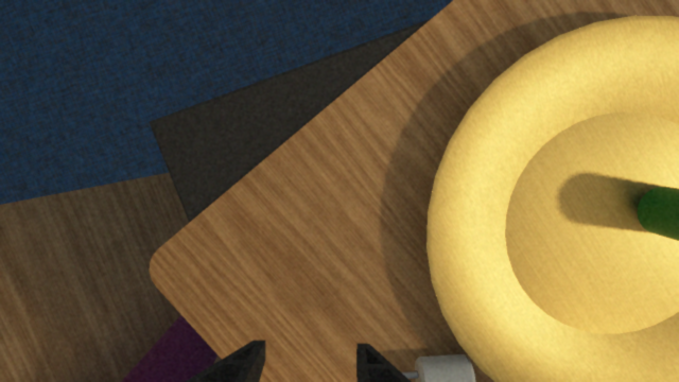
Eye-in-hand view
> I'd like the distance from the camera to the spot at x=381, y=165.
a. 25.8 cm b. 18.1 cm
a.
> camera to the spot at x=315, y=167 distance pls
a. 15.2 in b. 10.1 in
b.
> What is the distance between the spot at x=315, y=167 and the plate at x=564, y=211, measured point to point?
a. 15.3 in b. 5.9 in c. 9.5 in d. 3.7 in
b.
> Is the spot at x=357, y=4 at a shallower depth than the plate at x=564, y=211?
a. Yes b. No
b.
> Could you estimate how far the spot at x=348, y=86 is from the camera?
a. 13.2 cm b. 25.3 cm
b.
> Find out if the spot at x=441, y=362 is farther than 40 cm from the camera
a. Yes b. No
b.
